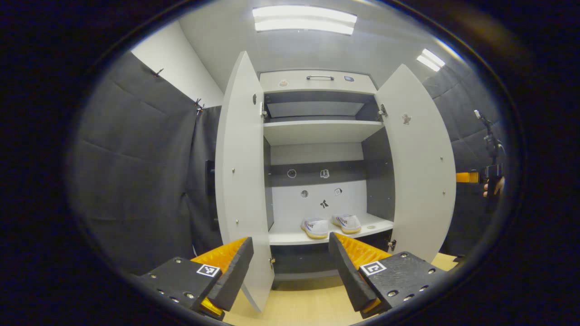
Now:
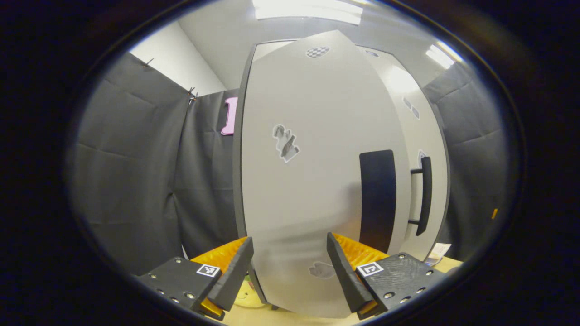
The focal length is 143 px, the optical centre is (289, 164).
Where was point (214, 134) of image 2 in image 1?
hidden
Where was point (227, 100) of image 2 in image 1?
hidden
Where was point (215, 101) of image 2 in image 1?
hidden
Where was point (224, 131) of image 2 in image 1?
hidden
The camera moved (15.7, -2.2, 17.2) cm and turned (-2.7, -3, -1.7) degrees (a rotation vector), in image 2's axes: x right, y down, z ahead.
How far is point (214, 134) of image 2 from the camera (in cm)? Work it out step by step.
Match in image 1: hidden, so can't triangulate
Depth by eye ≈ 93.6 cm
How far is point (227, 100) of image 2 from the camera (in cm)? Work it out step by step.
Match in image 1: hidden, so can't triangulate
Depth by eye ≈ 101.3 cm
